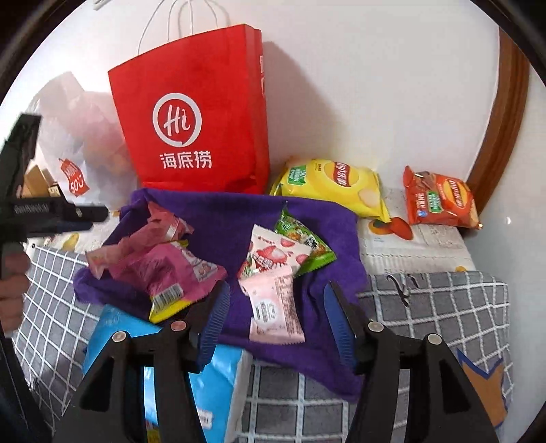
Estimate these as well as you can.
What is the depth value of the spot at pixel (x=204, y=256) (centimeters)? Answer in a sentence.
In this image, the depth of the spot at pixel (x=204, y=256) is roughly 26.3 centimeters.

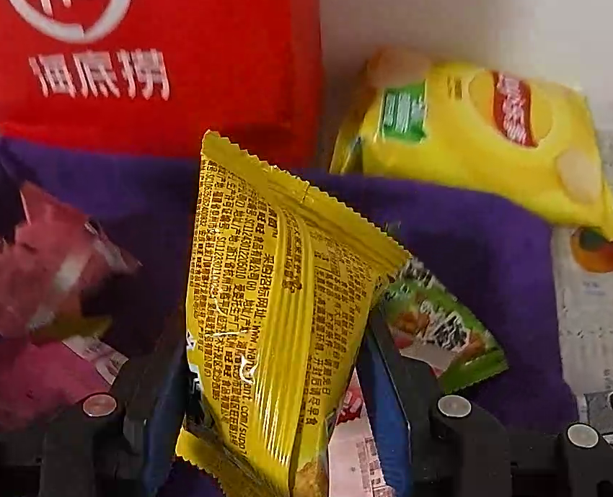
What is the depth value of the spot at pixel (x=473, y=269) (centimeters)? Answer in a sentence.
In this image, the depth of the spot at pixel (x=473, y=269) is roughly 21.2 centimeters.

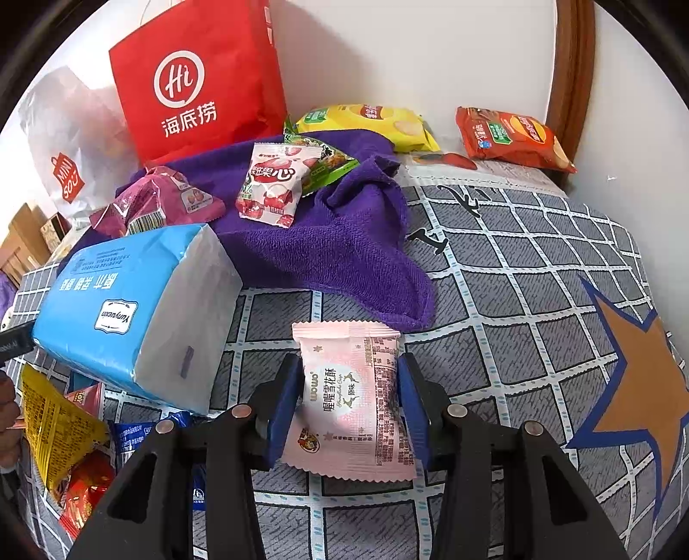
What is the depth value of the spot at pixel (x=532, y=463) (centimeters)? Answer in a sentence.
In this image, the depth of the spot at pixel (x=532, y=463) is roughly 4.8 centimeters.

